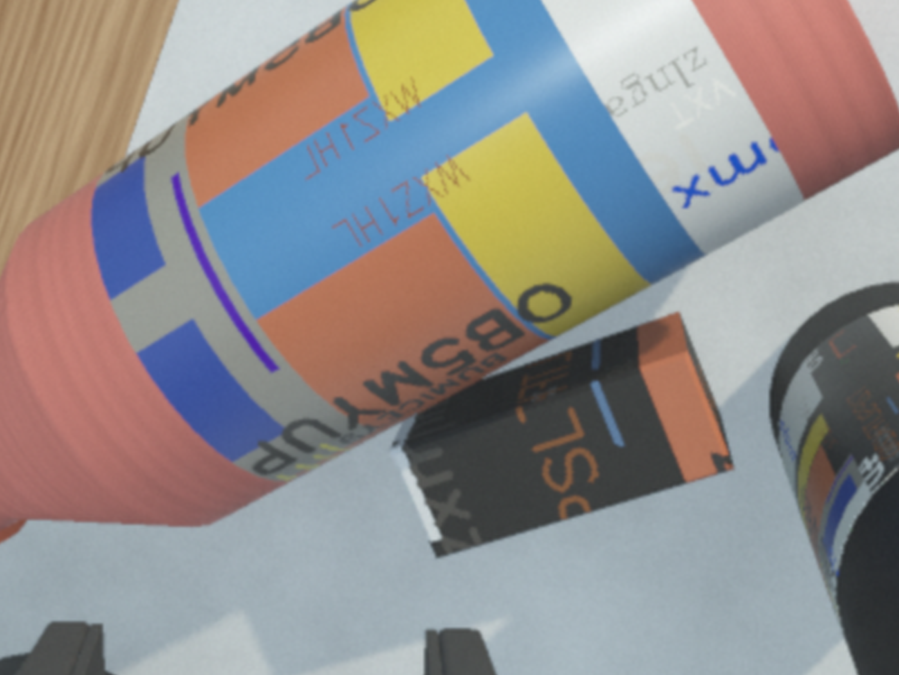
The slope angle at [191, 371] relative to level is 6°.
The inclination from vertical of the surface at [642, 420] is 90°.
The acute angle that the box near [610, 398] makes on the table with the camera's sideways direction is 23°.
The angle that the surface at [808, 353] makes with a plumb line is 0°.
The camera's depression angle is 71°.
